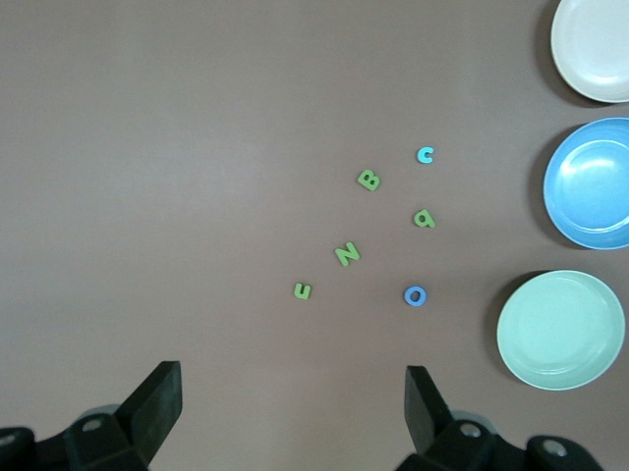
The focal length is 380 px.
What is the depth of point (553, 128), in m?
0.583
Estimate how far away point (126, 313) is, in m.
0.640
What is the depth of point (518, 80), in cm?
57.6
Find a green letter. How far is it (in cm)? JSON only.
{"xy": [344, 254], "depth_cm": 61.4}
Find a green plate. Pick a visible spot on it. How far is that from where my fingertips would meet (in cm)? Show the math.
Where the fingertips would meet: pixel (293, 383), depth ≈ 16.4 cm
Green plate: pixel (562, 321), depth ≈ 61.0 cm
Forward = object depth - fingertip depth = 61.0 - 16.4 = 44.6 cm
Right of the fingertips ≈ 40.6 cm
Down from the fingertips ≈ 7.0 cm
Straight-line distance = sqrt(forward^2 + right^2 + down^2) = sqrt(44.6^2 + 40.6^2 + 7.0^2) = 60.7 cm
